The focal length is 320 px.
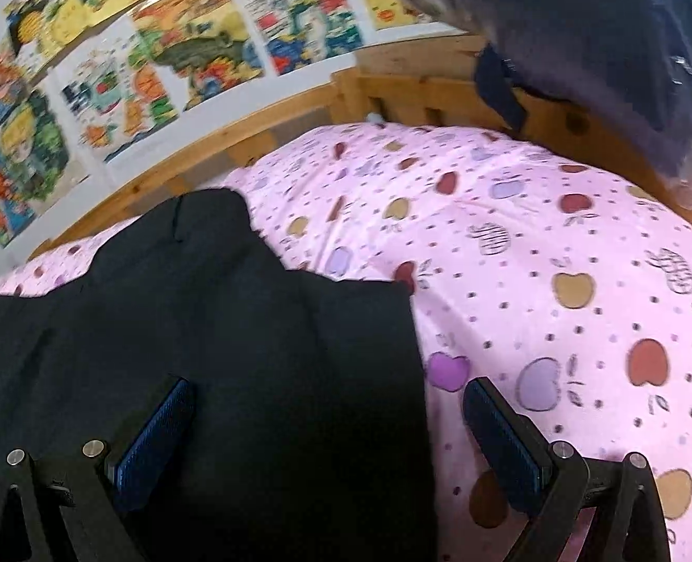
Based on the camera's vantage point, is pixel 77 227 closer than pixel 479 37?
No

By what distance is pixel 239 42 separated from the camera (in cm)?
64.1

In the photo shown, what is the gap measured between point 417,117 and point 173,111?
2.049 ft

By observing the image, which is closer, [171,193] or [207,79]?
[207,79]

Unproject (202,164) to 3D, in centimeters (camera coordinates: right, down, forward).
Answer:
(-37.3, -31.2, 75.9)

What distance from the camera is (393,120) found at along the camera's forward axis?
26.07 inches

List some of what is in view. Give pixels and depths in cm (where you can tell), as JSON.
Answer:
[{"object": "pink apple-print sheet", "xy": [559, 275]}, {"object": "wooden bed rail", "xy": [271, 124], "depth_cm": 74.0}]

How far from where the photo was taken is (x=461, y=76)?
37.4cm

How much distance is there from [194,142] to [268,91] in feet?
0.780

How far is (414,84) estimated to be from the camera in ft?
1.632

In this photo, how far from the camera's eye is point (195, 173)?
2.508ft

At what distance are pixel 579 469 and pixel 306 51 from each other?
0.942 meters

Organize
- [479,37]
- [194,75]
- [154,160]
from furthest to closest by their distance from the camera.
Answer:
[154,160] → [194,75] → [479,37]

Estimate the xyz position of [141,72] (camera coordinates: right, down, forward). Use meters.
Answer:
(-0.526, -0.560, 0.595)

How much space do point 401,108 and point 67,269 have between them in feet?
2.092

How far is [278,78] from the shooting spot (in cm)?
72.9

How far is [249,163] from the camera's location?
77.7 centimetres

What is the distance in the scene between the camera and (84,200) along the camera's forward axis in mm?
719
